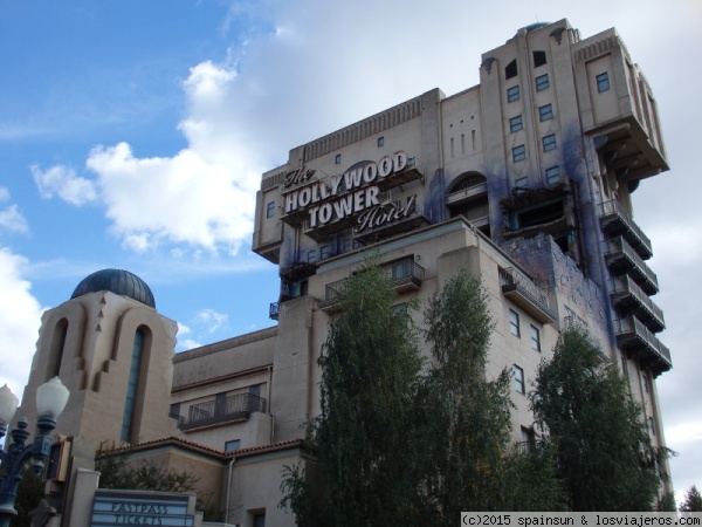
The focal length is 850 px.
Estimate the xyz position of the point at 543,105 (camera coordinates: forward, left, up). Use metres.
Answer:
(57.44, -13.06, 10.68)

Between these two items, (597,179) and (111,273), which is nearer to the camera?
(111,273)

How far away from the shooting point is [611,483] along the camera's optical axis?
28344mm

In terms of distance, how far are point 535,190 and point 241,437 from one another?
973 inches

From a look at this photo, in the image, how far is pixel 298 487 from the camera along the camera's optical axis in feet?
84.1

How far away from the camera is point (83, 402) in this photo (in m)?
34.4

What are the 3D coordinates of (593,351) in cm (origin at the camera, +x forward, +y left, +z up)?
(3288, -943, -343)

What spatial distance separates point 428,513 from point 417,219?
1434 inches

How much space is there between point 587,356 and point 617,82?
2848 centimetres

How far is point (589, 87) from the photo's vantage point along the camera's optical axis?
5603 cm

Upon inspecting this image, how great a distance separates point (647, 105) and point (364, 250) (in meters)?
26.6

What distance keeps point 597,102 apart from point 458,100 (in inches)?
419

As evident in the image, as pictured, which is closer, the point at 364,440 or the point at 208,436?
the point at 364,440

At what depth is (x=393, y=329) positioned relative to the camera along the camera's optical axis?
26641 mm

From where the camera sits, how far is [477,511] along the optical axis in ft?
74.2

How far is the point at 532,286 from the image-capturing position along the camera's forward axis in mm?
41906

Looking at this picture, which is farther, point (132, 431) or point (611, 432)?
point (132, 431)

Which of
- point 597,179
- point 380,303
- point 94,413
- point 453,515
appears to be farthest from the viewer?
point 597,179

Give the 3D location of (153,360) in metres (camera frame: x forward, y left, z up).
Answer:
(38.50, 8.97, -4.39)

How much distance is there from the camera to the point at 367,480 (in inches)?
955

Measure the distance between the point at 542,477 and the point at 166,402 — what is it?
19.9m

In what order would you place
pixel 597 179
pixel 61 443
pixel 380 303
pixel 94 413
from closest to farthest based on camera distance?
1. pixel 61 443
2. pixel 380 303
3. pixel 94 413
4. pixel 597 179

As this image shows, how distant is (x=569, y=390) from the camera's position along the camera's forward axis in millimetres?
31609
